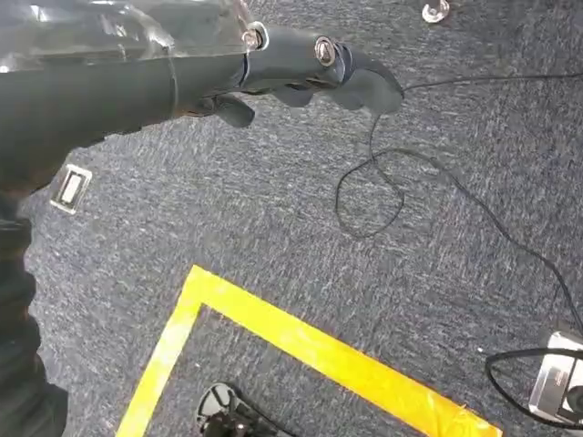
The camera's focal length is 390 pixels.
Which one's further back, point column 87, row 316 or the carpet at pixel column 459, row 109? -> Point column 87, row 316.
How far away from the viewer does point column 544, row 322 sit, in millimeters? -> 489 mm.
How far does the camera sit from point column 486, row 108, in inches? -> 23.1 in.
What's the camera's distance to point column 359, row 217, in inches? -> 24.7 in.
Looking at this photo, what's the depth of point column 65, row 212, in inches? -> 37.4 in.
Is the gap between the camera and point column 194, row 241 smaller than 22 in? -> No.
